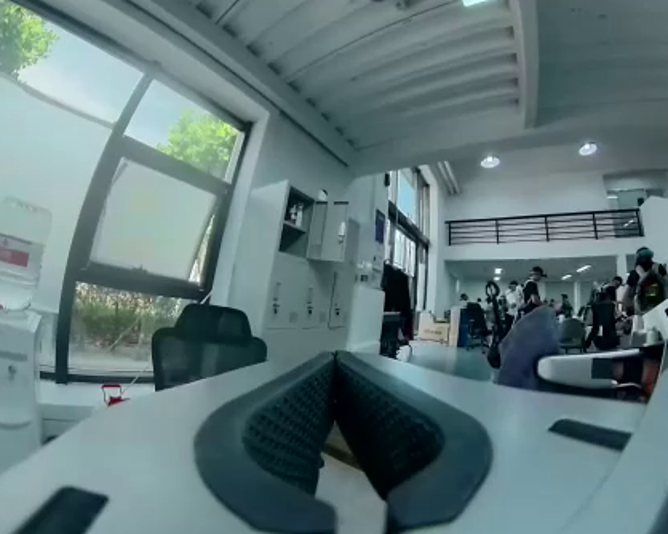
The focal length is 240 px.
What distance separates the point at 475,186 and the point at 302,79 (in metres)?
6.686

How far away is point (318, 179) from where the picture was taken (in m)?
2.511

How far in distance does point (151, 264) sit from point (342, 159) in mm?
2322

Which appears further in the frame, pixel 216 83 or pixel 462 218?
pixel 462 218

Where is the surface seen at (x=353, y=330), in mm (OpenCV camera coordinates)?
(182, 583, 2212)

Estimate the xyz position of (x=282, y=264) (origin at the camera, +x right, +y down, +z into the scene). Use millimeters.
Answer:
(-328, -12, 1510)

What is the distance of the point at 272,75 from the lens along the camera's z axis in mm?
1720

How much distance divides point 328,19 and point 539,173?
7.298 metres

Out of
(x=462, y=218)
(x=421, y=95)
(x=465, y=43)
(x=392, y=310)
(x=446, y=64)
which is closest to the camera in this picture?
(x=465, y=43)

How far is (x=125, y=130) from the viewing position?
3.984 feet

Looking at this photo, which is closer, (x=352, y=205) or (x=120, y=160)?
(x=120, y=160)

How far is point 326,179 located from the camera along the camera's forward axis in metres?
2.632

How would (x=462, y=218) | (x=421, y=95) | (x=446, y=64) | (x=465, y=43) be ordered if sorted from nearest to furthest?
(x=465, y=43), (x=446, y=64), (x=421, y=95), (x=462, y=218)

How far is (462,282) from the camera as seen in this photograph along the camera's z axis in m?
7.234

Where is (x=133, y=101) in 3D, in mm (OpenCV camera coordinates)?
(-1473, -1147, 1200)

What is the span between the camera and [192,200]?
71.38 inches

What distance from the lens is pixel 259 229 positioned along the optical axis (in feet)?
5.218

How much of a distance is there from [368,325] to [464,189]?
21.296ft

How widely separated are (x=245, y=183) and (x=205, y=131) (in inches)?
25.16

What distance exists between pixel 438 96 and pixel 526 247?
242.47 inches

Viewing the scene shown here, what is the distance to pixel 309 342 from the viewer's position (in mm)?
1739

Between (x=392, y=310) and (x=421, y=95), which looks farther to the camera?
(x=392, y=310)

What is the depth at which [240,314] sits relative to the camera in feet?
3.985
